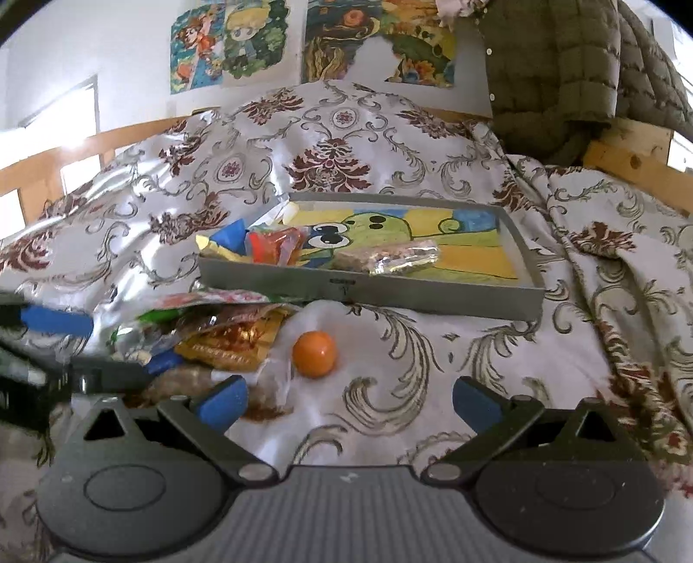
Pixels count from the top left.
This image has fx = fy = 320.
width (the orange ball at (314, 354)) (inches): 1.3
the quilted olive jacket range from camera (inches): 16.3
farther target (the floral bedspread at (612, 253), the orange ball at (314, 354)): floral bedspread
